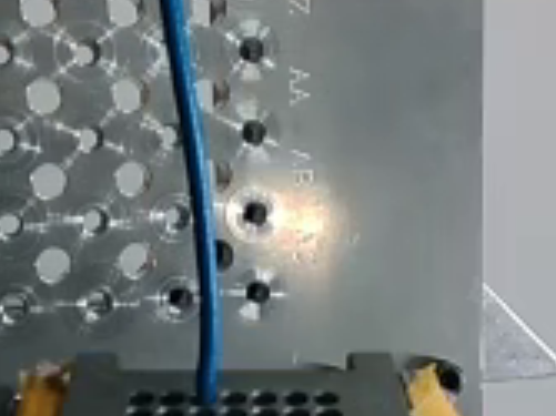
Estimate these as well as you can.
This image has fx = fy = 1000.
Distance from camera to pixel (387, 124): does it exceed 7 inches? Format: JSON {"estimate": true}
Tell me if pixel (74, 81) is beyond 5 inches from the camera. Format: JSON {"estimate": true}
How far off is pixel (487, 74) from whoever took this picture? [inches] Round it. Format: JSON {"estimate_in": 11}
